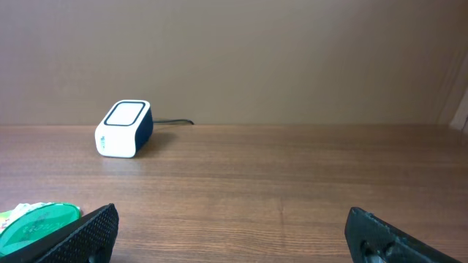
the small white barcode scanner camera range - 47.9 cm
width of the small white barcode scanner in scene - 11.4 cm
